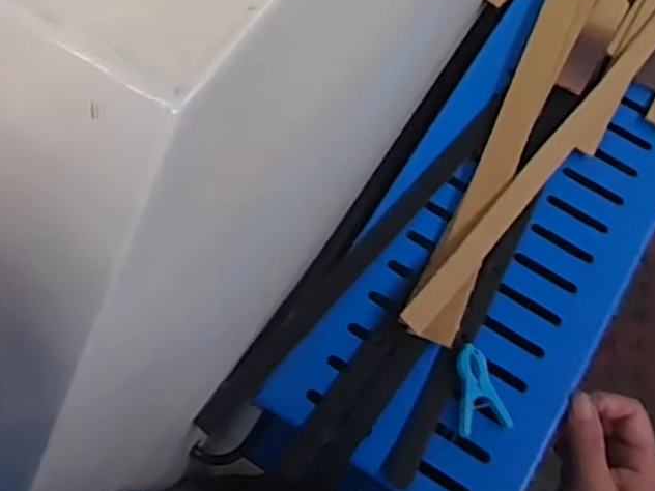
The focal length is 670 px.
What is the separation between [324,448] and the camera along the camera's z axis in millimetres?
404

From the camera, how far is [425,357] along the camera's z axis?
16.52 inches

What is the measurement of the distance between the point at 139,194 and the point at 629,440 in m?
0.354

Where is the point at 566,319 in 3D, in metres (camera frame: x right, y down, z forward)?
(0.156, 0.048, 0.435)

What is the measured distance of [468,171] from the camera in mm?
459

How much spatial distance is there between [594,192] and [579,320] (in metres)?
0.094

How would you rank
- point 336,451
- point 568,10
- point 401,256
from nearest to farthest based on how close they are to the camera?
1. point 336,451
2. point 401,256
3. point 568,10

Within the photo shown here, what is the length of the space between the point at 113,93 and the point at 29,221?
5.6 centimetres

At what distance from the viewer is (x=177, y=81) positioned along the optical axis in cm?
19.9

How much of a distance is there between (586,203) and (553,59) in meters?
0.106

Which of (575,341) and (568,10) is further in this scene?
(568,10)

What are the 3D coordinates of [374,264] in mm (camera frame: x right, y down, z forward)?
(31, 13, 444)

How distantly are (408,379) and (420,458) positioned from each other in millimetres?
47

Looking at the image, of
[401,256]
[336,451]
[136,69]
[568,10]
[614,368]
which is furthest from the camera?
[614,368]

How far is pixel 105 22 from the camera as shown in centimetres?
20.4

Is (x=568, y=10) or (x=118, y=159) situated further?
(x=568, y=10)

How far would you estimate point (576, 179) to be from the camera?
1.536ft

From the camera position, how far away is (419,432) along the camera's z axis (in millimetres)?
409

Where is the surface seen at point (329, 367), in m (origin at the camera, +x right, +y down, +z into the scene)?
(0.001, 0.077, 0.422)

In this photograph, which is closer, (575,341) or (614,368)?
(575,341)

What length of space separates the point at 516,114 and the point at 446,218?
89 millimetres

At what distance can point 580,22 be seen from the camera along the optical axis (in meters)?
0.488

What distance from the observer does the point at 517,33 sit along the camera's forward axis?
49.5 centimetres
